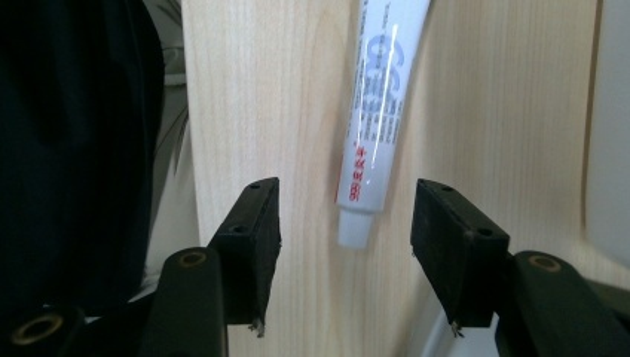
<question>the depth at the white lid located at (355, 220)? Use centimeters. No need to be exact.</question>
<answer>15 centimeters</answer>
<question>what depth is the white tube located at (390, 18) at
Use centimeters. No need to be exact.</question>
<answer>13 centimeters</answer>
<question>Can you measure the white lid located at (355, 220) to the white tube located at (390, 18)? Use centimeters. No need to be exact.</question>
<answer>9 centimeters</answer>
